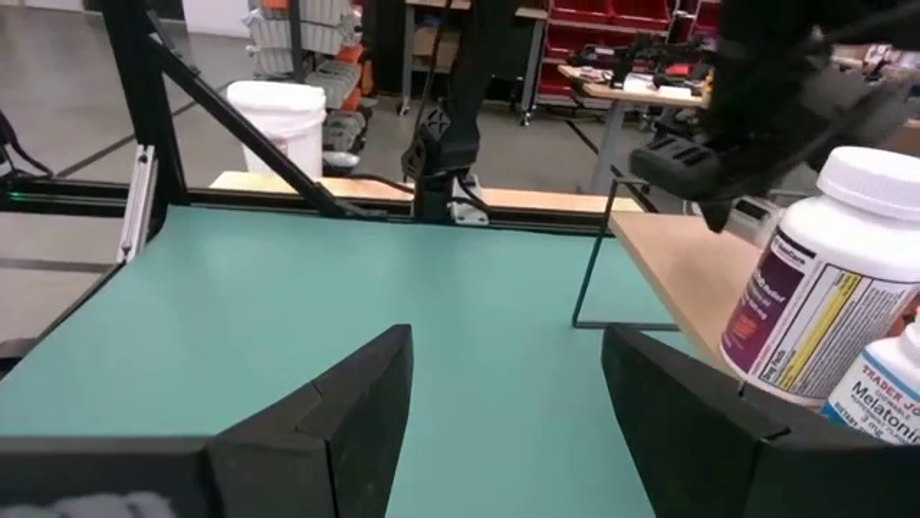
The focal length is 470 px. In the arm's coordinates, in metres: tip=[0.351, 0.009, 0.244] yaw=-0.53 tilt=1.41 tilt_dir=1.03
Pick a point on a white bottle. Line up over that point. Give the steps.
White bottle: pixel (873, 402)
Going straight down, the gripper lands: below the image
Gap right in the image: about 0.177 m
Gap up in the image: about 0.061 m
Image right, in the arm's axes = (cos(yaw), sin(yaw)) = (cos(-0.53), sin(-0.53)) = (0.863, -0.506)
Image up, in the arm's axes = (-sin(yaw), cos(yaw)) = (0.506, 0.863)
Move = gap right * image right + gap up * image up = 0.177 * (0.863, -0.506) + 0.061 * (0.506, 0.863) = (0.184, -0.037) m
New position = tip + move = (0.351, 0.009) + (0.184, -0.037) = (0.535, -0.028) m
Length of the move = sqrt(0.184^2 + (-0.037)^2) = 0.188 m
Lined up before the move (within 0.02 m)? 0.188 >= 0.02, so no
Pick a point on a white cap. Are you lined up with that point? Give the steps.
White cap: pixel (870, 177)
Going straight down, the gripper lands: below the image
Gap right in the image: about 0.169 m
Gap up in the image: about 0.111 m
Image right, in the arm's axes = (cos(yaw), sin(yaw)) = (cos(-0.53), sin(-0.53)) = (0.863, -0.506)
Image up, in the arm's axes = (-sin(yaw), cos(yaw)) = (0.506, 0.863)
Move = gap right * image right + gap up * image up = 0.169 * (0.863, -0.506) + 0.111 * (0.506, 0.863) = (0.202, 0.010) m
New position = tip + move = (0.351, 0.009) + (0.202, 0.010) = (0.553, 0.019) m
Length of the move = sqrt(0.202^2 + 0.010^2) = 0.202 m
Lined up (within 0.02 m)? 0.202 >= 0.02, so no
